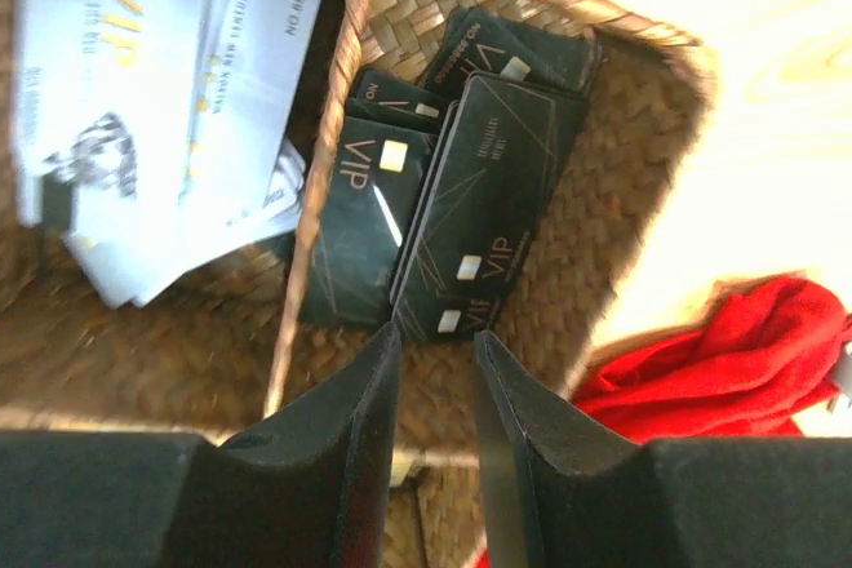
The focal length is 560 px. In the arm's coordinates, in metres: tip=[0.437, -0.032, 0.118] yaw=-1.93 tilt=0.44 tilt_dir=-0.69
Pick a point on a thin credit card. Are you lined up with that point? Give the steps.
Thin credit card: at (381, 89)
Going straight down, the gripper lands at: (410, 226)
Offset right in the image ≈ -0.009 m
Offset up in the image ≈ 0.050 m
Image right, in the arm's axes = (cos(yaw), sin(yaw)) = (cos(-1.93), sin(-1.93)) = (-0.352, -0.936)
Image up, in the arm's axes = (-sin(yaw), cos(yaw)) = (0.936, -0.352)
Move = offset right * image right + offset up * image up = -0.009 * (-0.352, -0.936) + 0.050 * (0.936, -0.352) = (0.050, -0.009) m
Goal = tip + move = (0.437, -0.032) + (0.050, -0.009) = (0.487, -0.041) m
Distance to move = sqrt(0.050^2 + (-0.009)^2) = 0.051 m
Lined up (within 0.02 m)? 0.051 >= 0.02, so no
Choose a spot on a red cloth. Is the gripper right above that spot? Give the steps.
Red cloth: at (723, 381)
Going straight down, the gripper lands at: (410, 226)
Offset right in the image ≈ 0.153 m
Offset up in the image ≈ -0.086 m
Image right, in the arm's axes = (cos(yaw), sin(yaw)) = (cos(-1.93), sin(-1.93)) = (-0.352, -0.936)
Image up, in the arm's axes = (-sin(yaw), cos(yaw)) = (0.936, -0.352)
Move = offset right * image right + offset up * image up = 0.153 * (-0.352, -0.936) + (-0.086) * (0.936, -0.352) = (-0.134, -0.113) m
Goal = tip + move = (0.437, -0.032) + (-0.134, -0.113) = (0.303, -0.145) m
Distance to move = sqrt((-0.134)^2 + (-0.113)^2) = 0.175 m
Lined up (within 0.02 m)? 0.175 >= 0.02, so no
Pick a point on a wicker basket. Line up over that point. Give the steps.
Wicker basket: at (20, 355)
Going straight down, the gripper lands at: (410, 226)
Offset right in the image ≈ -0.129 m
Offset up in the image ≈ -0.024 m
Image right, in the arm's axes = (cos(yaw), sin(yaw)) = (cos(-1.93), sin(-1.93)) = (-0.352, -0.936)
Image up, in the arm's axes = (-sin(yaw), cos(yaw)) = (0.936, -0.352)
Move = offset right * image right + offset up * image up = -0.129 * (-0.352, -0.936) + (-0.024) * (0.936, -0.352) = (0.023, 0.129) m
Goal = tip + move = (0.437, -0.032) + (0.023, 0.129) = (0.460, 0.097) m
Distance to move = sqrt(0.023^2 + 0.129^2) = 0.131 m
Lined up before the move (within 0.02 m)? 0.131 >= 0.02, so no
